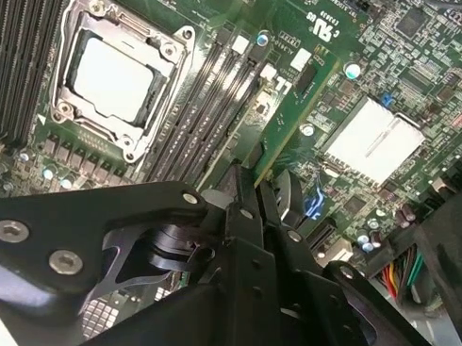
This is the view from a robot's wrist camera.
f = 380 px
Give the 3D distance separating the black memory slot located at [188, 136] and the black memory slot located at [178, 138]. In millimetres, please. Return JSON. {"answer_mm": 7}
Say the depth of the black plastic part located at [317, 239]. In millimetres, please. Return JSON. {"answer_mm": 277}
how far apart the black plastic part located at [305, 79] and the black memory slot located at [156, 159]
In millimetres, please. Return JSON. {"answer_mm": 113}
